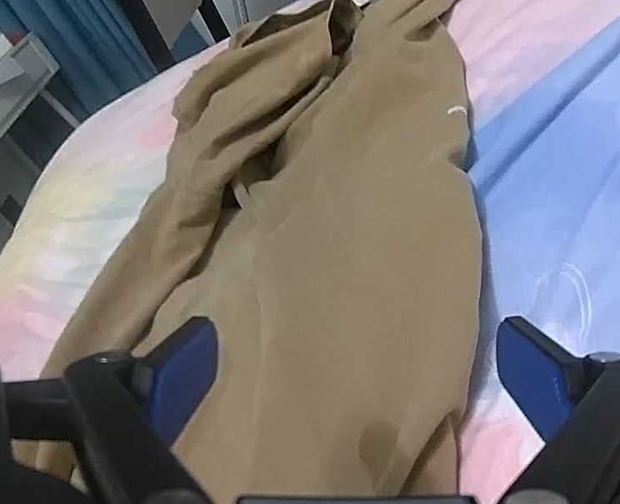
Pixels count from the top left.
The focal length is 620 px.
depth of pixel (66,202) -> roughly 642 millimetres
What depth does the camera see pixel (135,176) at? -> roughly 597 millimetres
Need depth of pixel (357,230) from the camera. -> roughly 332 millimetres
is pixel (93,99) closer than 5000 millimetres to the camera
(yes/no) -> yes
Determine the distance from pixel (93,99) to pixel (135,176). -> roughly 1591 millimetres
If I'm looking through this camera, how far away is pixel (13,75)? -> roughly 1662 millimetres
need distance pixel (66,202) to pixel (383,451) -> roughly 518 millimetres
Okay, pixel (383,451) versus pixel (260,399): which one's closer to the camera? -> pixel (383,451)
